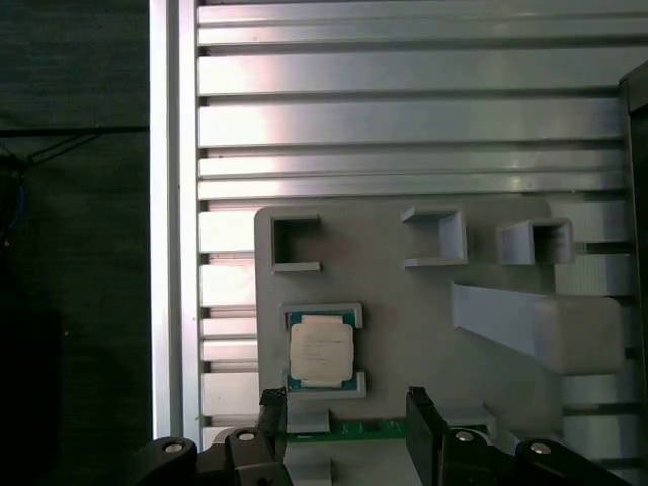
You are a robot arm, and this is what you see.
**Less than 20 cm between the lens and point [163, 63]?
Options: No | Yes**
No

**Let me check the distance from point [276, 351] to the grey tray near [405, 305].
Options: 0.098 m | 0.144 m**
0.098 m

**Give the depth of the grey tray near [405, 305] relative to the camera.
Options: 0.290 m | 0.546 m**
0.290 m

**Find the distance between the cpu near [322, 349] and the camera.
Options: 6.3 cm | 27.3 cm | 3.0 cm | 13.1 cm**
27.3 cm

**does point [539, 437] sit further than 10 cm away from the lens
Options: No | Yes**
Yes

